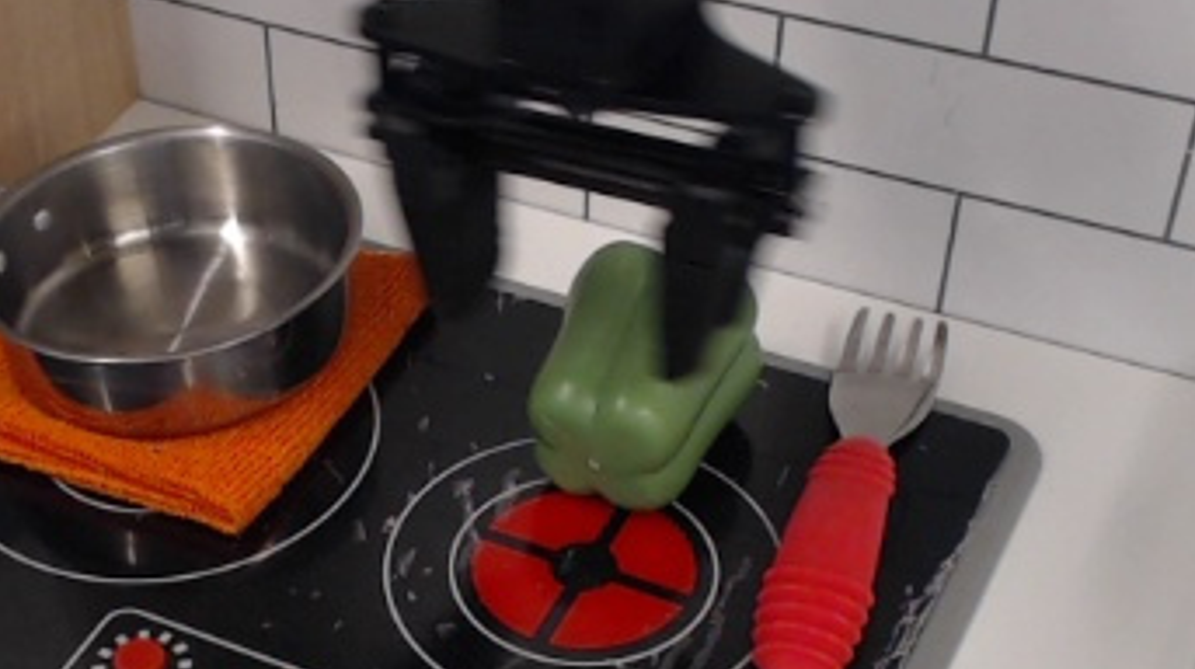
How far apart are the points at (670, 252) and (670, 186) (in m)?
0.014
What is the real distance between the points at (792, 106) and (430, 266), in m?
0.093
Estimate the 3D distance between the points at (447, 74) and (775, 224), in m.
0.078
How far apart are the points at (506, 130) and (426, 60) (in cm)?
2.4
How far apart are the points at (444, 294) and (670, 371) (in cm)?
5.5
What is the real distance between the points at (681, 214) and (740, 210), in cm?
1.2
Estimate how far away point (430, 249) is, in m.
0.465
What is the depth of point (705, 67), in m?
0.424
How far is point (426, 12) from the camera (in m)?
0.444
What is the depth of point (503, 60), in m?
0.425
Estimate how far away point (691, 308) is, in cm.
44.2
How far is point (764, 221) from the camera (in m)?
0.430
